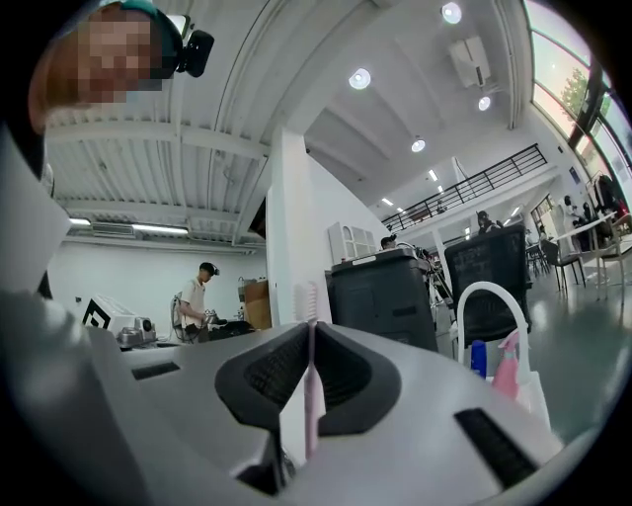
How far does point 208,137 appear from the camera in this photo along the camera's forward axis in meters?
1.156

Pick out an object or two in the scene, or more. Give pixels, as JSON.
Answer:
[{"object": "toothbrush", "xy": [310, 401]}]

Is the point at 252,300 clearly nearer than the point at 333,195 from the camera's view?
Yes

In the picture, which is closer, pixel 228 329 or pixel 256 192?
pixel 228 329

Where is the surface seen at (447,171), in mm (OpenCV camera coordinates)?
(4945, -2886, 4185)

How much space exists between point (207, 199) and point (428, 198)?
707.6cm

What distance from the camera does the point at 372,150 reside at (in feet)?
16.137

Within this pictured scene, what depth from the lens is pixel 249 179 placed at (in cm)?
205.5

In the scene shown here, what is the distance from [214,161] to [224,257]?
2392 millimetres

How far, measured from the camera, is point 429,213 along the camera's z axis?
489.4 cm

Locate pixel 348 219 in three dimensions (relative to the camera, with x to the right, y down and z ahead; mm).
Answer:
(567, -507, 2632)

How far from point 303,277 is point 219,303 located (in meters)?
3.223

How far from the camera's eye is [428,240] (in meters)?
4.869

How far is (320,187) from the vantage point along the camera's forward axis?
8.682ft

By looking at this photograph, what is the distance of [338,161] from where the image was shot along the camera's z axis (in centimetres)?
528.8

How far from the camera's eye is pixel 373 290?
776 millimetres

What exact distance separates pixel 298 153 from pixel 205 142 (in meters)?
1.049

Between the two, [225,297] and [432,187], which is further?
[432,187]
